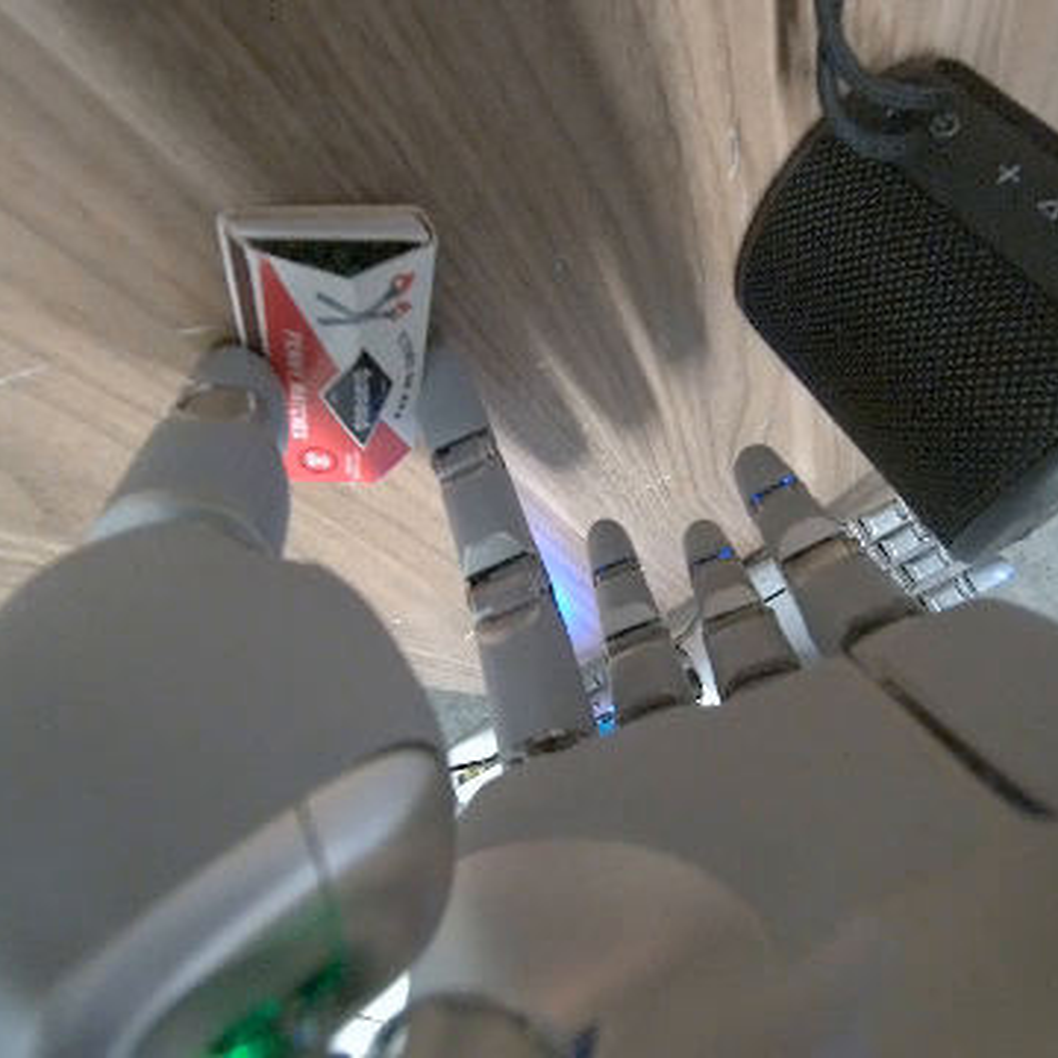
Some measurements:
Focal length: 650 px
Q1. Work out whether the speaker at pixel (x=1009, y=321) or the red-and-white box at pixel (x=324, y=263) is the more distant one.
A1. the speaker

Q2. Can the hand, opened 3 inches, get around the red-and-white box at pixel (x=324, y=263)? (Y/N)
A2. Y

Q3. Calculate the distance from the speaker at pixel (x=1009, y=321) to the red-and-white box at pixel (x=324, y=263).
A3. 5 inches

